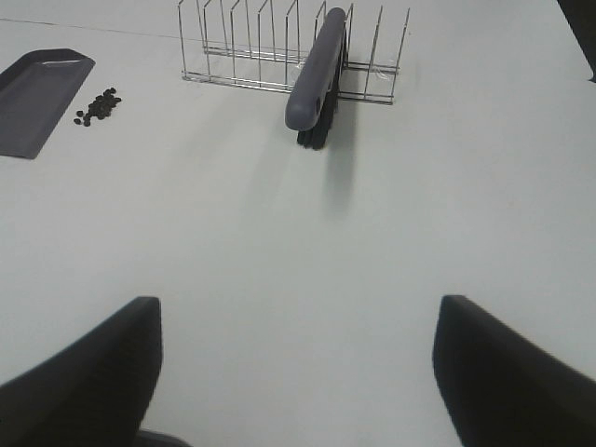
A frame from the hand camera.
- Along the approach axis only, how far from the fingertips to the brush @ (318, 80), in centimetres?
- 35.3 centimetres
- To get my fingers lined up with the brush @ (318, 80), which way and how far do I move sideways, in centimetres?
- right: 2.6 centimetres
